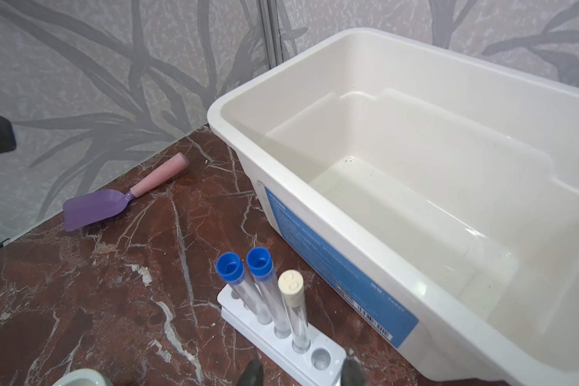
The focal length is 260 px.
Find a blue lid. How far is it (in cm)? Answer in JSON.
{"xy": [258, 258], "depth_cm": 17.0}
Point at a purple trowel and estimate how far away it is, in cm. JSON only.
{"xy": [100, 205], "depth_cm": 42.5}
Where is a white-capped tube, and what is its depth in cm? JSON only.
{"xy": [291, 279], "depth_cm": 15.8}
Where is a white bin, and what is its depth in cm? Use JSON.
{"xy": [472, 192], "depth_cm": 32.0}
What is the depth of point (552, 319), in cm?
16.8
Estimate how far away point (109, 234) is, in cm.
40.8
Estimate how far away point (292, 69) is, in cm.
29.5
